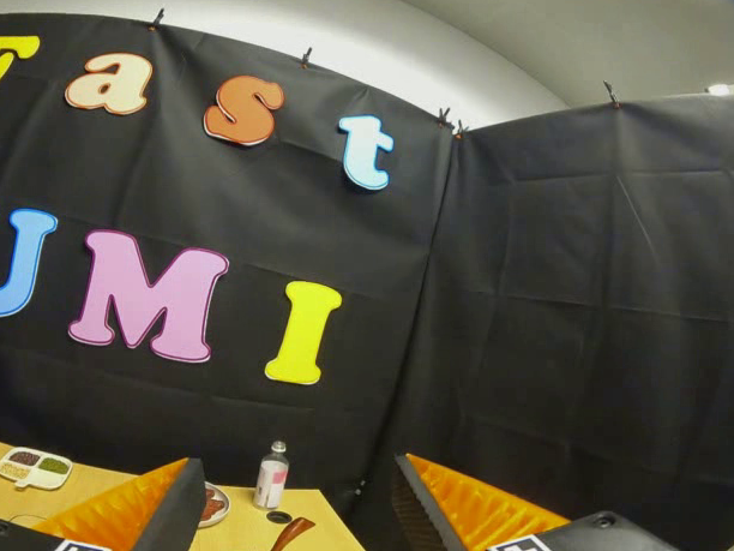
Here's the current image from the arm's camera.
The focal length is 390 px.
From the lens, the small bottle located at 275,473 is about 0.677m away.
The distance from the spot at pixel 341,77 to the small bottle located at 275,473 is 1.430m.
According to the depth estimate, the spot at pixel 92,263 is 0.740m from the camera.
